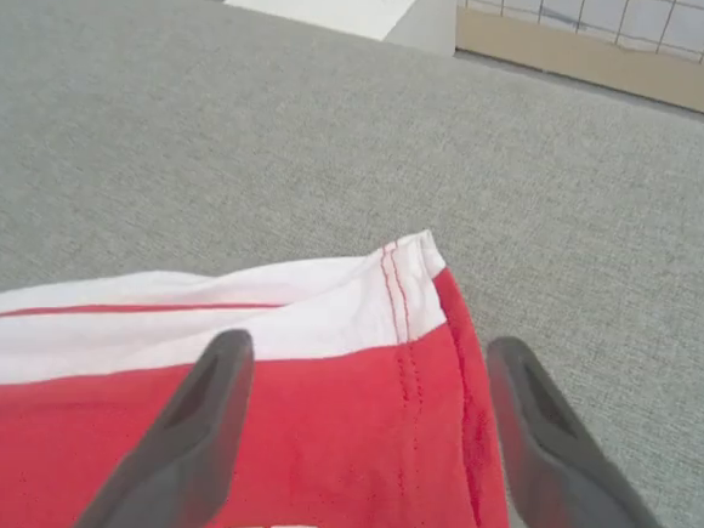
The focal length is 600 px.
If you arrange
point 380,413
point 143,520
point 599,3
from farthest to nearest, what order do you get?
point 599,3 > point 380,413 > point 143,520

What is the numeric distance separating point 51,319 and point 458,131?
175mm

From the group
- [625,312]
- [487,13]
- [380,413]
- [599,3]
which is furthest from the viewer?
[487,13]

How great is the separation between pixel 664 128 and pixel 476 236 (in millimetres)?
102

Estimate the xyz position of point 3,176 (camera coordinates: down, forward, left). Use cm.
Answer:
(-3.9, 26.6, 15.5)

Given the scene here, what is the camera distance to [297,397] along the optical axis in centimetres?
18.1

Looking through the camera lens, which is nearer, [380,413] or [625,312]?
[380,413]

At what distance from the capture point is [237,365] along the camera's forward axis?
99mm

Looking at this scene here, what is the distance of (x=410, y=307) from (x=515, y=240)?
5.3cm

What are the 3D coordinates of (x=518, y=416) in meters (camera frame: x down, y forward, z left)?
(0.023, 0.088, -0.025)

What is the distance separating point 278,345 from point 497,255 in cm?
8.4

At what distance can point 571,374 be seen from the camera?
0.186 m

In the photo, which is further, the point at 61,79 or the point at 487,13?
the point at 487,13

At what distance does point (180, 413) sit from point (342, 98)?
0.216 metres

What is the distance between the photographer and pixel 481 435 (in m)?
0.166

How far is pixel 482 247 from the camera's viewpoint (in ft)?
0.718

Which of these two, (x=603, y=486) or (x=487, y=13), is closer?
(x=603, y=486)

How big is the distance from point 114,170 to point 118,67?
0.259 ft

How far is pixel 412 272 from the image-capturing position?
0.201m

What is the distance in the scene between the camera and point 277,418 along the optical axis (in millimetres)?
178

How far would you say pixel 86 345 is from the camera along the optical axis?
0.643ft

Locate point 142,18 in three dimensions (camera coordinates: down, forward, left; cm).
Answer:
(-13.6, 33.7, 11.6)

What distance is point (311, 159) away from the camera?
255mm
